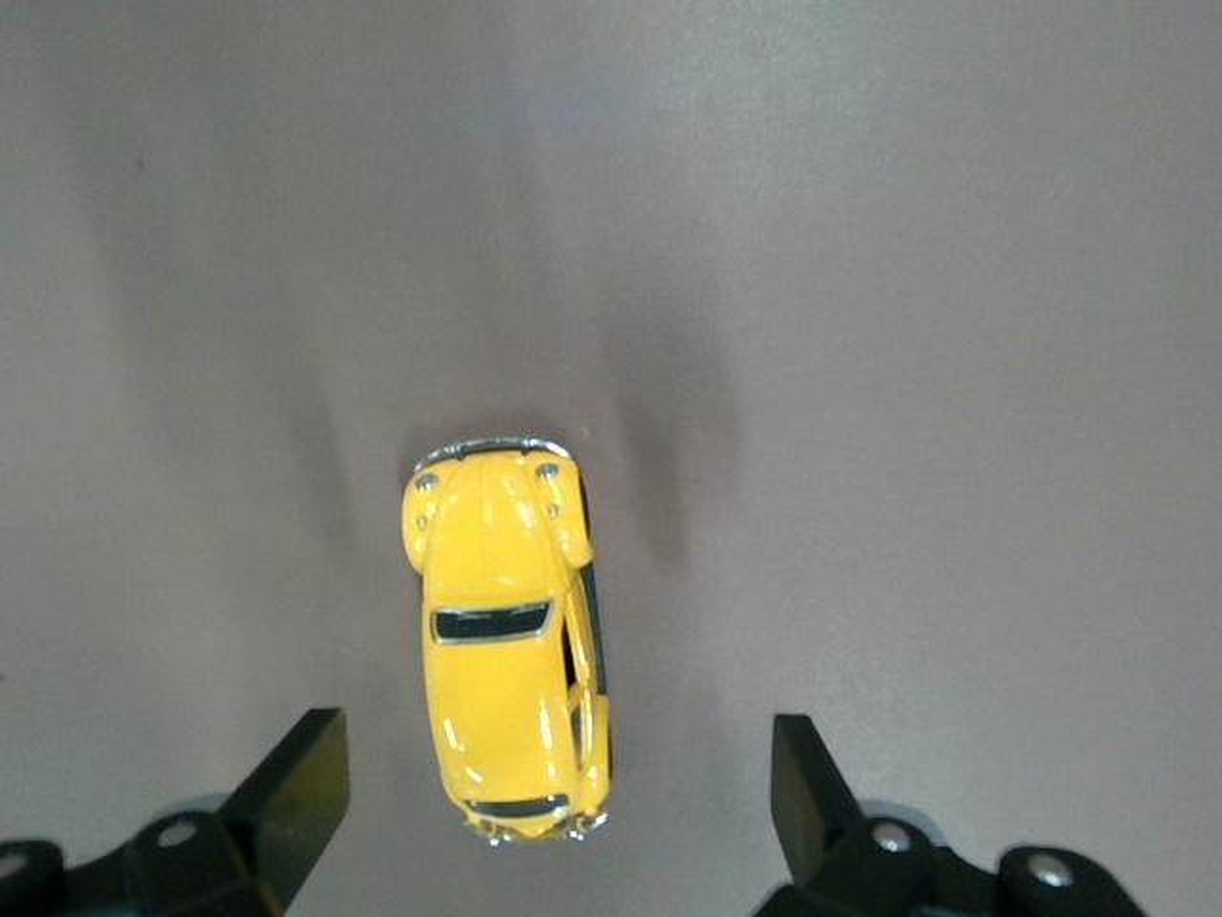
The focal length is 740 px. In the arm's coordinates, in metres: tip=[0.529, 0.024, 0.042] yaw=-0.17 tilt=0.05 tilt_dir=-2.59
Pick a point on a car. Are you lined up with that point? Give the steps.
Car: at (506, 629)
Where the gripper would land: (571, 706)
Gap right in the image ≈ -0.015 m
Gap up in the image ≈ 0.020 m
Image right, in the arm's axes = (cos(yaw), sin(yaw)) = (cos(-0.17), sin(-0.17)) = (0.986, -0.169)
Image up, in the arm's axes = (-sin(yaw), cos(yaw)) = (0.169, 0.986)
Move = gap right * image right + gap up * image up = -0.015 * (0.986, -0.169) + 0.020 * (0.169, 0.986) = (-0.011, 0.022) m
New position = tip + move = (0.529, 0.024) + (-0.011, 0.022) = (0.518, 0.046) m
Distance to move = sqrt((-0.011)^2 + 0.022^2) = 0.025 m
Lined up (within 0.02 m)? 0.025 >= 0.02, so no
